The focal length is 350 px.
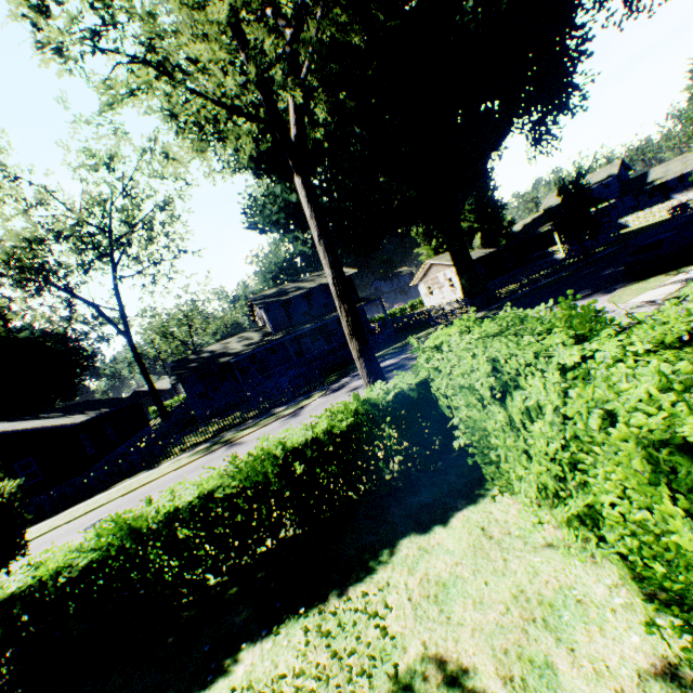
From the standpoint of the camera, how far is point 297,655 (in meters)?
4.83

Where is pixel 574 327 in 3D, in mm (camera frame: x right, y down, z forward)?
(3001, -250, 4562)

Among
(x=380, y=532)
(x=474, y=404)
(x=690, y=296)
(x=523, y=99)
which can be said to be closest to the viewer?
(x=690, y=296)

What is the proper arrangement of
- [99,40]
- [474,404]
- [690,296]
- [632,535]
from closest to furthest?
[632,535] → [690,296] → [474,404] → [99,40]

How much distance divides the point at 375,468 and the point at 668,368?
18.6ft

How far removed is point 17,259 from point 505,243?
50479mm

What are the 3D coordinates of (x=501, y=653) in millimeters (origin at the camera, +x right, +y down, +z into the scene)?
(1729, 3416, 3855)

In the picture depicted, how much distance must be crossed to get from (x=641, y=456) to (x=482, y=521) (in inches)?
156

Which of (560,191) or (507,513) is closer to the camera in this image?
(507,513)

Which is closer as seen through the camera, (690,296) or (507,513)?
(690,296)

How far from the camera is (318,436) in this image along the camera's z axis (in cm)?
720

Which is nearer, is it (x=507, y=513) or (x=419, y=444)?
(x=507, y=513)

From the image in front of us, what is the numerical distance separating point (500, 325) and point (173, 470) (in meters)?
18.9

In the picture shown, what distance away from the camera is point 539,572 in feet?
15.1

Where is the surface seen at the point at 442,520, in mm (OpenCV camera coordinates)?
(1754, 3182, 6344)

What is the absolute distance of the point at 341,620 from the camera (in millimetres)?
5121

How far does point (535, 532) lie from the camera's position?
5.25 meters

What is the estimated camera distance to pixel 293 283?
40.7 m

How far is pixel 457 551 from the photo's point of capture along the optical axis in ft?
18.0

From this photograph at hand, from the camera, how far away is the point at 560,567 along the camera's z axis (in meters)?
4.54

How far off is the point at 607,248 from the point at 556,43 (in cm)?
1991

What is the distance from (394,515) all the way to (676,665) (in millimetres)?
4400

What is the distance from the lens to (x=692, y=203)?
38844mm
